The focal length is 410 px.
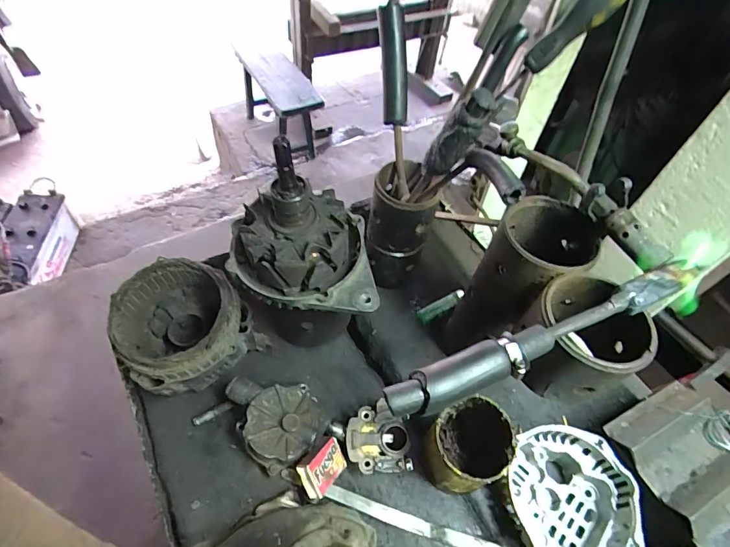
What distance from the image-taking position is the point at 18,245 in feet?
5.657

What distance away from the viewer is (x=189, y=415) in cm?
48.6

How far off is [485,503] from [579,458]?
11.3 centimetres

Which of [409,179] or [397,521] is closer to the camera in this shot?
[397,521]

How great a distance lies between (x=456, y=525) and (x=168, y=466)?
1.056 feet

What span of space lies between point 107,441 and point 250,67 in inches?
78.86

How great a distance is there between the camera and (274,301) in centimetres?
39.5

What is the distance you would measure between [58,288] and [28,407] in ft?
1.475

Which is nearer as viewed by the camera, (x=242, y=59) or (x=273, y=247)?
(x=273, y=247)

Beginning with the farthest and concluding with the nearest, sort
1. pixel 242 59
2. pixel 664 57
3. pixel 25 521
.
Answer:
pixel 242 59, pixel 664 57, pixel 25 521

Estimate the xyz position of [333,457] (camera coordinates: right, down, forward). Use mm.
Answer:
(-34, 201, 445)

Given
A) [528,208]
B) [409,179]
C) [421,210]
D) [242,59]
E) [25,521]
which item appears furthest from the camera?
[242,59]

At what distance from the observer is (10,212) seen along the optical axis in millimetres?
1785

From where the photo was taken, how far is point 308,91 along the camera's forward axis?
6.429 feet

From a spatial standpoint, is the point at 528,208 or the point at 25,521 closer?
the point at 25,521

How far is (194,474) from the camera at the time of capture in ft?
1.477

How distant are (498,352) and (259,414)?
0.277m

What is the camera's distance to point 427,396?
0.261m

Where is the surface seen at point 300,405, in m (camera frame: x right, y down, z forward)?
(-0.071, 0.145, 0.449)

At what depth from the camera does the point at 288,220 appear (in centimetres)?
37.8

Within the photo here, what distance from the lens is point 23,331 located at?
1.447 meters

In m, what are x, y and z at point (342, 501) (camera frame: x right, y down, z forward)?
(-0.024, 0.244, 0.435)

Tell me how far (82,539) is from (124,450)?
1.178 meters
